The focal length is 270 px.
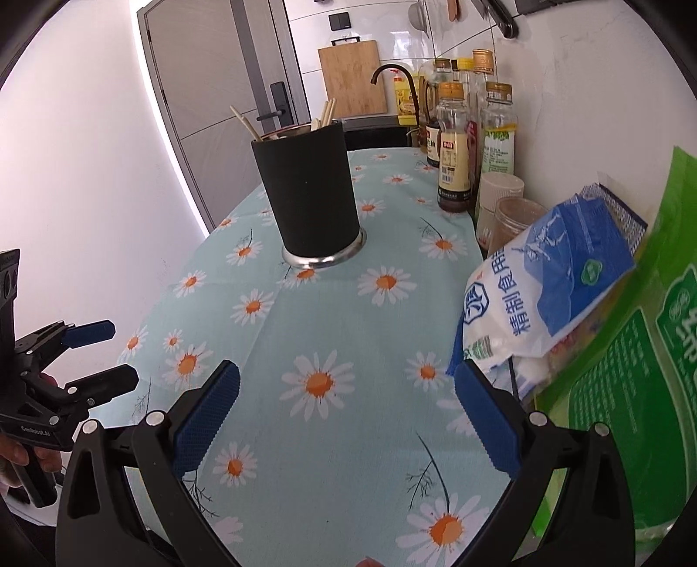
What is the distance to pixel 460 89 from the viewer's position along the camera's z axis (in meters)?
0.26

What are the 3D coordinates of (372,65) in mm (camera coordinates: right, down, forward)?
(115, -949, 835)

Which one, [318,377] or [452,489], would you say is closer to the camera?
[452,489]

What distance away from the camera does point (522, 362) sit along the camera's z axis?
0.561 feet

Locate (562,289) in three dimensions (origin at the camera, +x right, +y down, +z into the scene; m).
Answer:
(0.137, 0.000, 0.128)

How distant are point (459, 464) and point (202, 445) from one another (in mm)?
165

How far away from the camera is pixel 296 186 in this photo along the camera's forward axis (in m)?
0.27

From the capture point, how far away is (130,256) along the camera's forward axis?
1143mm

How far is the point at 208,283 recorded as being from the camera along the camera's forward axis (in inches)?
14.02

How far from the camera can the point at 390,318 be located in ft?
0.84

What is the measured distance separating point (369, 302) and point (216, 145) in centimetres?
150.1

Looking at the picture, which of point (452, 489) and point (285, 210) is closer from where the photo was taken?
point (452, 489)

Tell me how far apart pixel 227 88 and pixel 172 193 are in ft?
2.50

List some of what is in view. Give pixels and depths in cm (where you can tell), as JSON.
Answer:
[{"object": "blue-and-white bag", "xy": [544, 279], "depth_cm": 15.5}, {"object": "desk", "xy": [304, 349], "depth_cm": 24.7}, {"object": "dark tap", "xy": [414, 91]}]

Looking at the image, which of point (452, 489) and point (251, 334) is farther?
point (251, 334)

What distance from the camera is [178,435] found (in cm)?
6.1

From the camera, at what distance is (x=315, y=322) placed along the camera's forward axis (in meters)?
0.27

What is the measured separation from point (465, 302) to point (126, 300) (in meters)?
1.61
